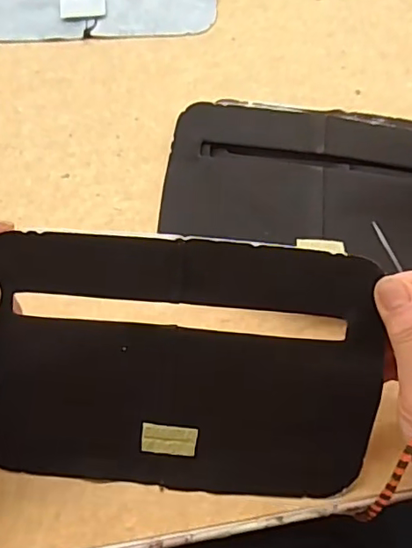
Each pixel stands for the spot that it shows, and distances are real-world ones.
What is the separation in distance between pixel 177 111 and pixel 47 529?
262mm

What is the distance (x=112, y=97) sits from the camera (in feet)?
1.21

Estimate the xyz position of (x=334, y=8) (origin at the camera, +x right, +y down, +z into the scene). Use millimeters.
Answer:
(97, -201, 408)

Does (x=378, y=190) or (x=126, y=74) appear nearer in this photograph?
(x=378, y=190)

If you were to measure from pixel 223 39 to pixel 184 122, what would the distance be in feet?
0.27

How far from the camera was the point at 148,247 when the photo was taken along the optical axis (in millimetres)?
252

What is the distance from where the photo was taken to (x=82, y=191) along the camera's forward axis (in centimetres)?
34.5

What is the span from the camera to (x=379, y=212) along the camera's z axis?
1.078ft

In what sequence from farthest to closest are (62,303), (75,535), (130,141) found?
(130,141) → (62,303) → (75,535)

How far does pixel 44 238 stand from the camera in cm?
25.1

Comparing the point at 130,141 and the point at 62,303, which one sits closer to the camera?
the point at 62,303

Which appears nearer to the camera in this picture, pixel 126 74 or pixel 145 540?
pixel 145 540

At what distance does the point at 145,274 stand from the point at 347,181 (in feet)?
0.50

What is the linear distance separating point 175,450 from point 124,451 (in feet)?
0.09

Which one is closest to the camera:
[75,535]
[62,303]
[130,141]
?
[75,535]

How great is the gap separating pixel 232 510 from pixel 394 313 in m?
0.13

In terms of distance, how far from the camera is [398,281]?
9.76 inches

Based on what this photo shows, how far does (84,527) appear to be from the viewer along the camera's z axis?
0.28 metres

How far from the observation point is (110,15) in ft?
1.27

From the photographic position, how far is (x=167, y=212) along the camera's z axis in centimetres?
34.0

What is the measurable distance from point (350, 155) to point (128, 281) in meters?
0.18

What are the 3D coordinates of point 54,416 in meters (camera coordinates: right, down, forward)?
(-0.076, 0.071, 0.273)

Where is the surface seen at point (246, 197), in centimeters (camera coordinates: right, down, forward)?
(2.5, -4.8, 33.7)
